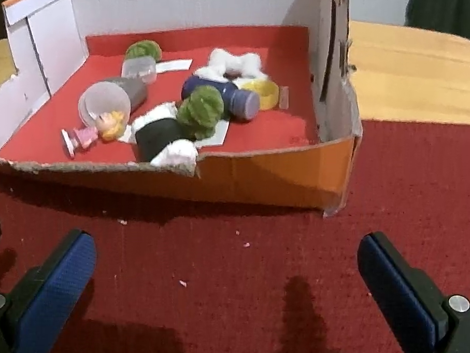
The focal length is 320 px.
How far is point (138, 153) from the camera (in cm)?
21.6
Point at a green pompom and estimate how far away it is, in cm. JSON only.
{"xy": [202, 109], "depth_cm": 20.9}
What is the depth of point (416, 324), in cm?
6.1
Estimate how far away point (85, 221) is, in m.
0.180
